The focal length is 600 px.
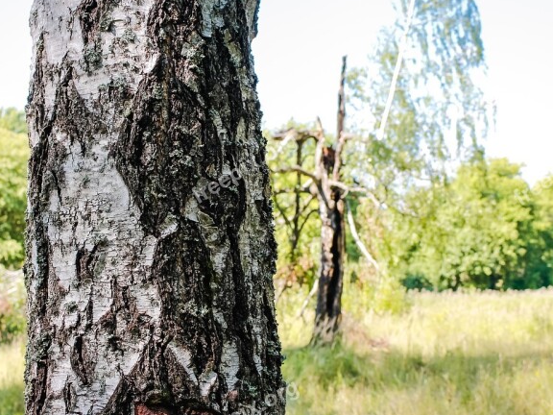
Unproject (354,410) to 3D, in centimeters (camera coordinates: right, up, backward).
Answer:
(65, -168, -502)

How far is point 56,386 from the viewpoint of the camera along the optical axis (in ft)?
3.82

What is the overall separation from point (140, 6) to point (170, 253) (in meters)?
0.48

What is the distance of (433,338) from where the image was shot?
8376 millimetres

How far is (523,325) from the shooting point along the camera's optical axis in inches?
349

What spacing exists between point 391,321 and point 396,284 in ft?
3.96

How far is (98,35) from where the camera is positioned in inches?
45.8

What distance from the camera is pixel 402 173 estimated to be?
900 cm

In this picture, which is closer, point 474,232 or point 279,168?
point 279,168

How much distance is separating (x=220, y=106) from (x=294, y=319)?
9012mm

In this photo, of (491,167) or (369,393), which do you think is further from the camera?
(491,167)

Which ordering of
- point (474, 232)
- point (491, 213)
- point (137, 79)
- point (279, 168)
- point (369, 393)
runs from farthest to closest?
point (474, 232)
point (491, 213)
point (279, 168)
point (369, 393)
point (137, 79)

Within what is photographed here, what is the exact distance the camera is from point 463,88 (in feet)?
37.5

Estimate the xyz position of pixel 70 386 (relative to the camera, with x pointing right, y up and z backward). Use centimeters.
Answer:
(-39, -34, -114)

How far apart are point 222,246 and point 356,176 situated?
8052 mm

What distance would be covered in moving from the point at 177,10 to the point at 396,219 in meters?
8.87

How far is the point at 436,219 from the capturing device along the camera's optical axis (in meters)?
9.80

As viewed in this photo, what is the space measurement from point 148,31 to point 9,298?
14807mm

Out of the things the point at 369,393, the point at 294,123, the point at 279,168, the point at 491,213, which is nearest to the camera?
the point at 369,393

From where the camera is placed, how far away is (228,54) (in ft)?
4.00

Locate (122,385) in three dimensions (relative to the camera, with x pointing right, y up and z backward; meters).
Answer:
(-0.28, -0.33, -1.11)

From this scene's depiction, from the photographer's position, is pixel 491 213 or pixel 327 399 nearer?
pixel 327 399

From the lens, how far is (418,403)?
4.85 metres
